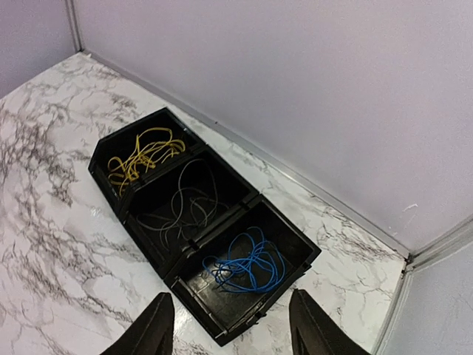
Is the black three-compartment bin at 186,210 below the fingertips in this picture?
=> no
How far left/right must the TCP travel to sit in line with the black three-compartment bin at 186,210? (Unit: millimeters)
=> left by 72 mm
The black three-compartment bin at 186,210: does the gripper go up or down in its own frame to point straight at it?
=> down
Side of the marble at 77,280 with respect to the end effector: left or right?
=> left
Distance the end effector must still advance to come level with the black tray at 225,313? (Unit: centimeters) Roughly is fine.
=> 15 cm
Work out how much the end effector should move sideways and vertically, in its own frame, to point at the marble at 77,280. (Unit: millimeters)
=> left by 235 mm, down by 198 mm
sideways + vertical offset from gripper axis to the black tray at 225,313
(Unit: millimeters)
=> left by 7 mm, down by 233 mm
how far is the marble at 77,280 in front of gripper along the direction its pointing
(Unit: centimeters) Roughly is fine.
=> 16 cm
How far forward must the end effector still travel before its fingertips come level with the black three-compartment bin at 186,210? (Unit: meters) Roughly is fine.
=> 0.29 m
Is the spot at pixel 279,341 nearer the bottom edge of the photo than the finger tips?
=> yes
